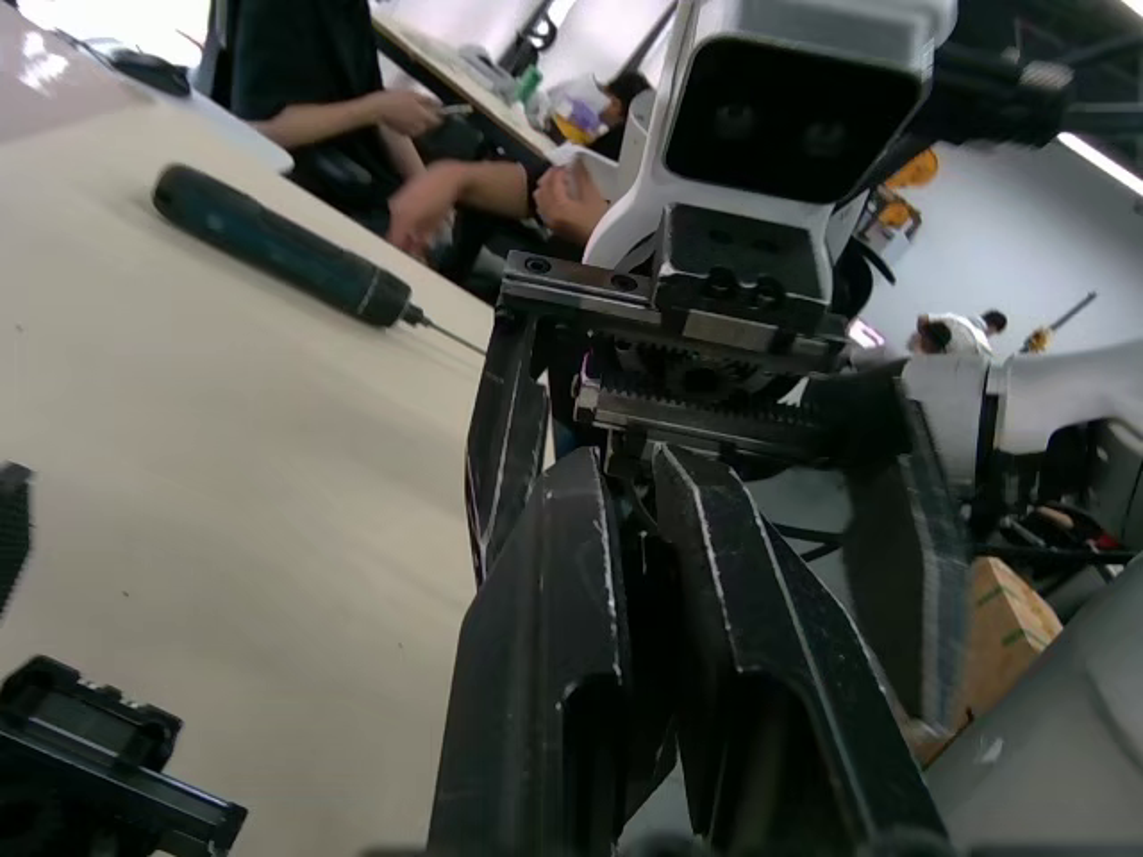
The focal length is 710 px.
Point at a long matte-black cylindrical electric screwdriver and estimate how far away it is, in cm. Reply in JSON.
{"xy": [279, 245], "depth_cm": 48.0}
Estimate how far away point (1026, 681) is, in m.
0.256
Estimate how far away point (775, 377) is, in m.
0.146
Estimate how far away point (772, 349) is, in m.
0.140
